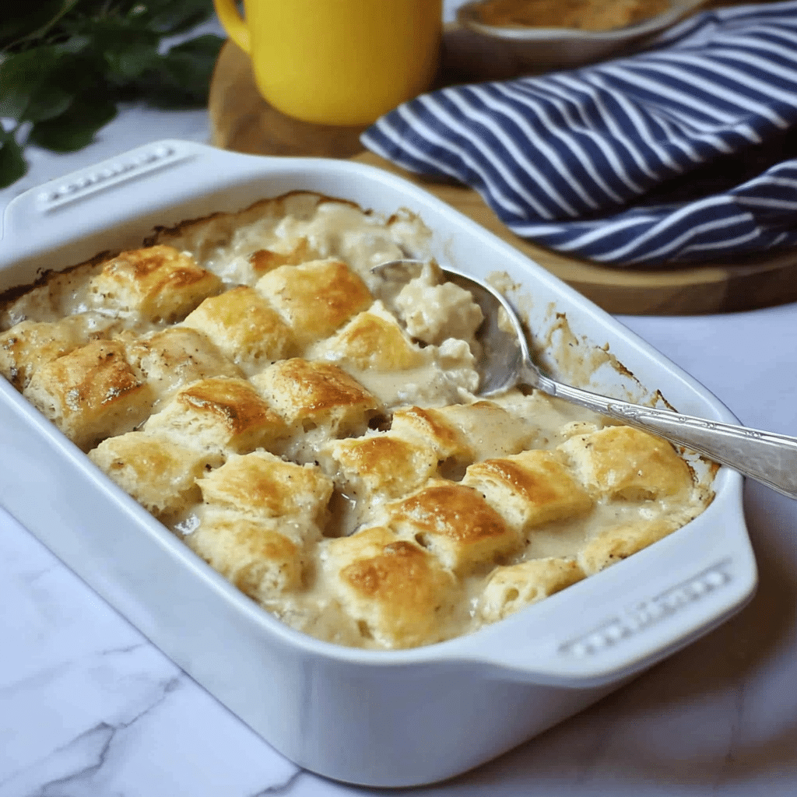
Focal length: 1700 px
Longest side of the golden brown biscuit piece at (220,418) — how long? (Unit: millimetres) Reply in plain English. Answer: 49 mm, roughly.
